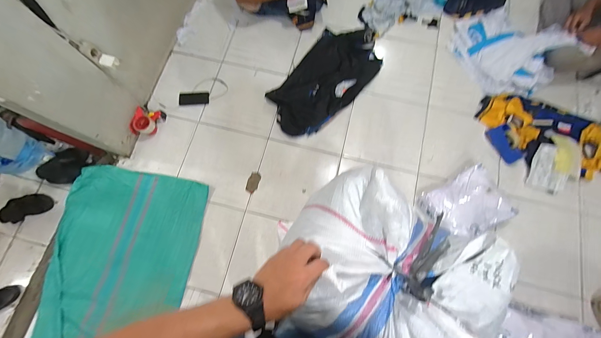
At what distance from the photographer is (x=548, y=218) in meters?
1.36

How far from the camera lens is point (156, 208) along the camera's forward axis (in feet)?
4.49

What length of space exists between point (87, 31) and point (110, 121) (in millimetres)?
379

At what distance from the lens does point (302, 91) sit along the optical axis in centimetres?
149.5

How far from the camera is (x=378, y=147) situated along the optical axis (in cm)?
145.4

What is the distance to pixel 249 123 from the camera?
58.63 inches

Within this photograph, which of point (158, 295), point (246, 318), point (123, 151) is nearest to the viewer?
point (246, 318)

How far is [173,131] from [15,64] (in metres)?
0.67

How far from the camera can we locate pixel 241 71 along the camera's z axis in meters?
1.55

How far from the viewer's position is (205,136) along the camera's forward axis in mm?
1480

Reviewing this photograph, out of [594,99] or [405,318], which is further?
[594,99]

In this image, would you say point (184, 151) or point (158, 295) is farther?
point (184, 151)

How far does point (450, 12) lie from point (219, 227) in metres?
1.82

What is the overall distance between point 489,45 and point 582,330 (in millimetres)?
1418

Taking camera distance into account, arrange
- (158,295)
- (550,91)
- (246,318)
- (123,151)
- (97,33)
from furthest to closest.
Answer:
(550,91) → (123,151) → (158,295) → (97,33) → (246,318)

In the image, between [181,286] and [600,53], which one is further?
[600,53]

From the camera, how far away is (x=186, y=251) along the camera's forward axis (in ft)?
4.33

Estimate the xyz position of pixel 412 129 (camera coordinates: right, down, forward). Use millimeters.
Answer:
(612, -215, 1467)

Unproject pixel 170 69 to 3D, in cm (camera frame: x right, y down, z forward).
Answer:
(-75.1, -57.2, 154.9)

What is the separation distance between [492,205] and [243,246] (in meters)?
1.19

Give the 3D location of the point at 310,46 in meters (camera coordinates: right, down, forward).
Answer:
(0.057, -0.724, 1.591)

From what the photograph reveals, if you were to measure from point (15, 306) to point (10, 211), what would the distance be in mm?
486

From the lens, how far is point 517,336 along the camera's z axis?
0.91m
